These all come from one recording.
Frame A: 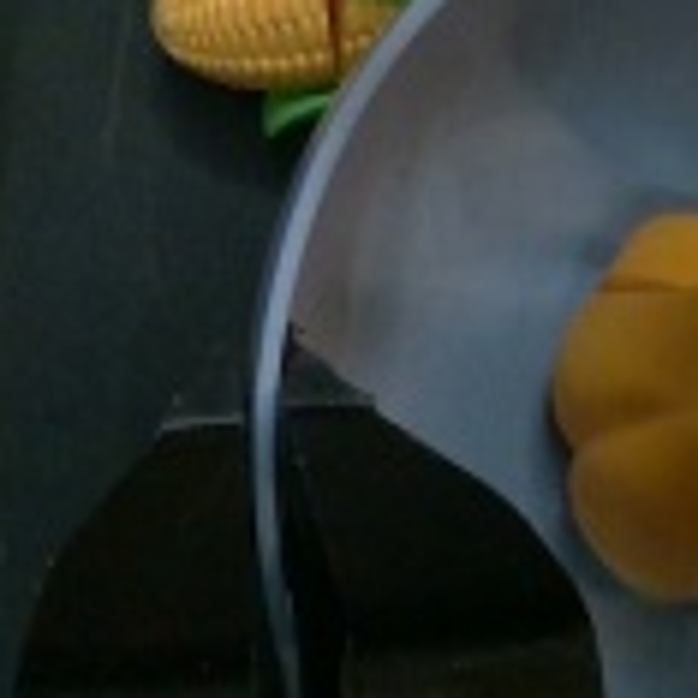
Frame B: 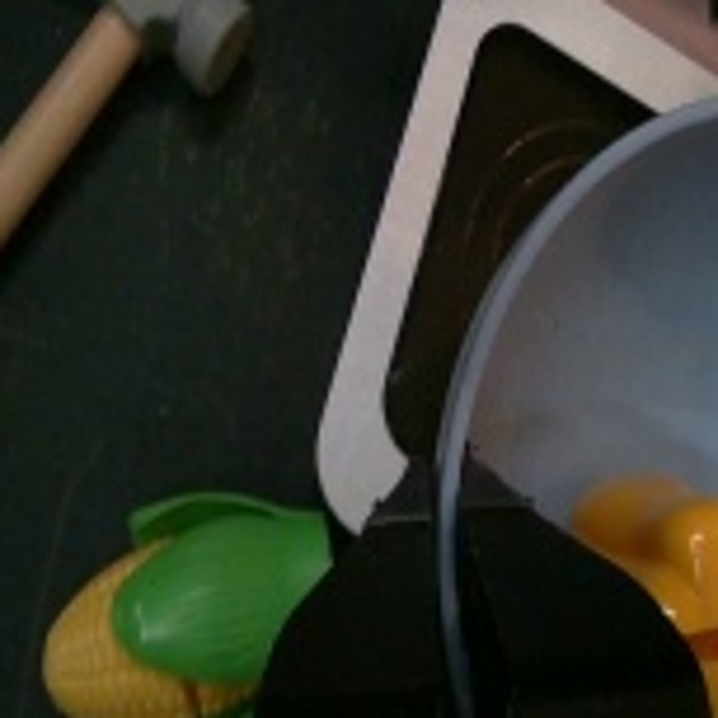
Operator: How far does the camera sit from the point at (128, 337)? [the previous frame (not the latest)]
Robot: 21.7cm.
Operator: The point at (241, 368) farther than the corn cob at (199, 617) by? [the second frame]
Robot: 6.5cm.
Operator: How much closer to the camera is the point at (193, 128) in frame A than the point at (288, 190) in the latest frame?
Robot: 4.0cm.
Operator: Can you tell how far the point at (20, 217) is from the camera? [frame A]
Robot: 21.4cm.
